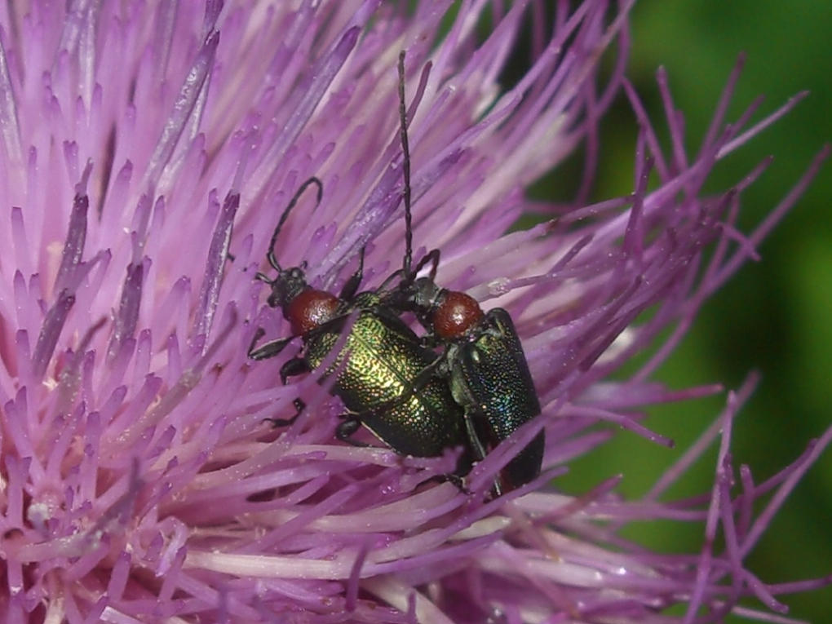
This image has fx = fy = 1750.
[INFO] camera-to-green iridescent beetle at [363, 360] distance: 2.4 in
[INFO] object length the beetle at [468, 347]: 0.6 in
[INFO] length (the green iridescent beetle at [363, 360]): 0.4 in
